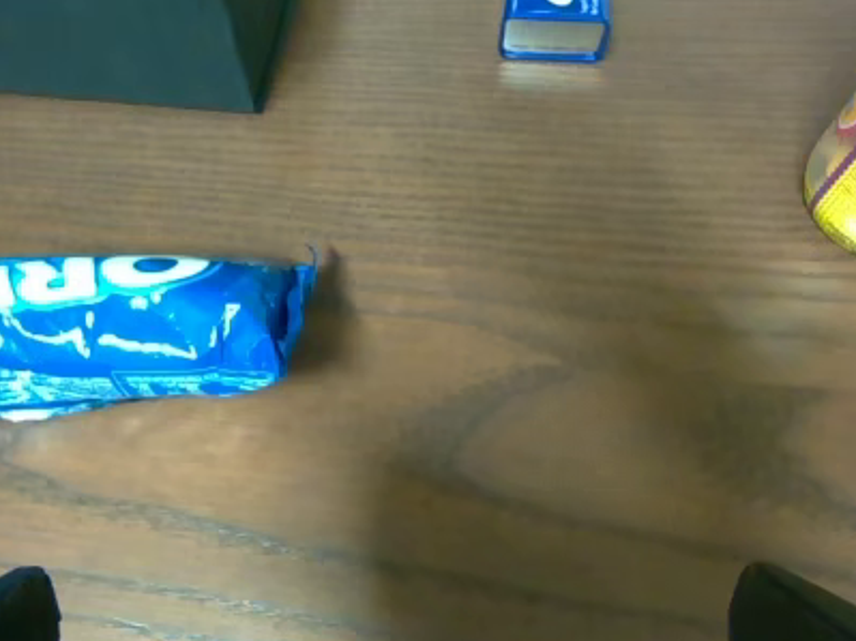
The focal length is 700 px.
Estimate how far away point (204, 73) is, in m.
0.24
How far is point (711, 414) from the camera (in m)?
0.21
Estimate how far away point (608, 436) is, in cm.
20.9
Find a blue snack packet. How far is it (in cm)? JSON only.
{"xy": [31, 337], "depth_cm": 18.3}
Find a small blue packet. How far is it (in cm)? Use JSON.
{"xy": [554, 28], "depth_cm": 25.1}
